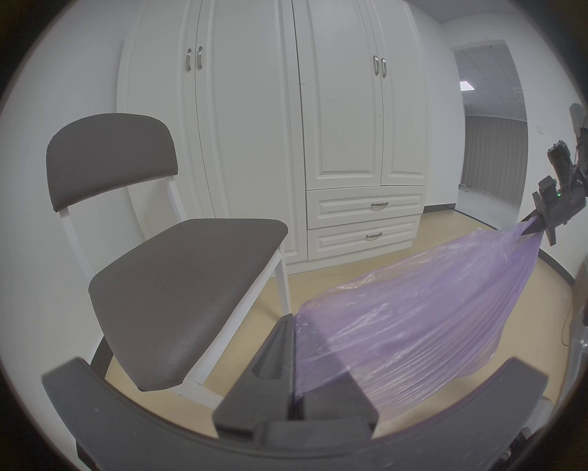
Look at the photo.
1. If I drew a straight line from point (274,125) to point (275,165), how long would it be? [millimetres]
153 mm
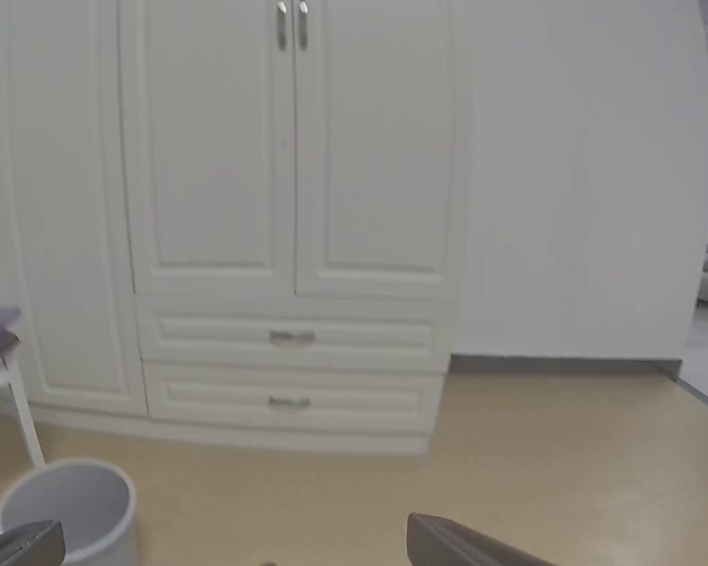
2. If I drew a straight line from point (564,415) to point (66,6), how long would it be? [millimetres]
1993 mm
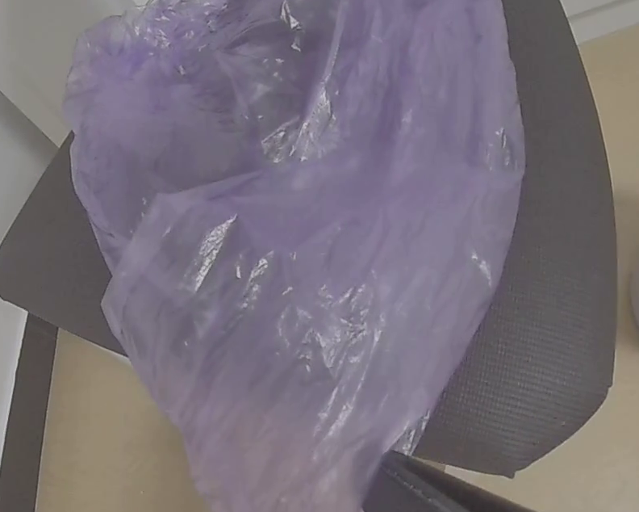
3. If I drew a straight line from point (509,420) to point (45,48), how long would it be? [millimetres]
710 mm
